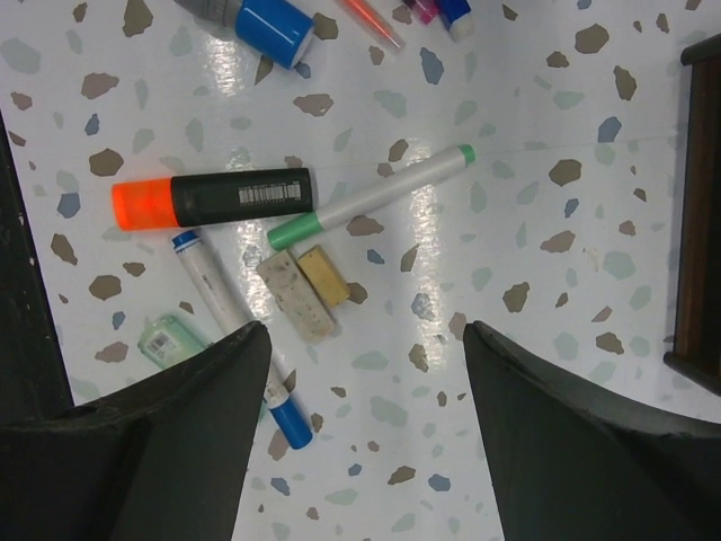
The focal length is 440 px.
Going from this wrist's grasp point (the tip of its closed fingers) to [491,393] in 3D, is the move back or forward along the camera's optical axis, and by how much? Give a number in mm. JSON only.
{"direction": "back", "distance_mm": 31}

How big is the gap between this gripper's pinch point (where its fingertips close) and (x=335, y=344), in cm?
12.4

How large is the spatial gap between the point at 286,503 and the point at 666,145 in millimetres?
320

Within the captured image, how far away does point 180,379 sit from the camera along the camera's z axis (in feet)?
0.30

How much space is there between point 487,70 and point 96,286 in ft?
0.83

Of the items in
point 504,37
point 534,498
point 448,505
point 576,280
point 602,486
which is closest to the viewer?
point 602,486

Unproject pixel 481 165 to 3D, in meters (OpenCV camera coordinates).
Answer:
(0.064, -0.064, 0.251)

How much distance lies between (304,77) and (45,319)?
206mm

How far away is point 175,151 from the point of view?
24.3 centimetres

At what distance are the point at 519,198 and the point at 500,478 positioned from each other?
18.2 cm

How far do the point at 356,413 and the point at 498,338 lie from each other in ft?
0.58

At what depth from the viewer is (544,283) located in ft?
0.87

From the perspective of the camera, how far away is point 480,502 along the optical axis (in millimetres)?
295

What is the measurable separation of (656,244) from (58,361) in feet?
1.20

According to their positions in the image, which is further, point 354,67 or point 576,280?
point 576,280

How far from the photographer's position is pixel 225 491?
0.10 metres

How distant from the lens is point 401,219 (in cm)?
25.5

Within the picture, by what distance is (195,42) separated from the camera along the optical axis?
0.763 ft

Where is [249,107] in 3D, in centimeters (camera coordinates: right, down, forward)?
(-6.5, -9.2, 24.0)

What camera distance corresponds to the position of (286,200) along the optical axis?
23.9 centimetres

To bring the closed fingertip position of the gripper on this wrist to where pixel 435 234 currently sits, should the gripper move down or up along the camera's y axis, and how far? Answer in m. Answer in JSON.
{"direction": "up", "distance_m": 0.042}

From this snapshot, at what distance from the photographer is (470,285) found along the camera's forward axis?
26.5 centimetres

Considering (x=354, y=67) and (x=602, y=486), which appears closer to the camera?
(x=602, y=486)

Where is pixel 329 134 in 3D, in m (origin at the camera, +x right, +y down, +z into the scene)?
(-0.022, -0.079, 0.245)

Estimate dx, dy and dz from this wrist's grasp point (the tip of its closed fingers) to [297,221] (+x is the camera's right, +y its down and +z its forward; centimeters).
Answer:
(-3.8, -4.9, 9.6)

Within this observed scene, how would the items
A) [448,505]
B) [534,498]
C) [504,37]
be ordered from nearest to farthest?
[534,498]
[504,37]
[448,505]

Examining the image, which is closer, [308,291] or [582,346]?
[308,291]
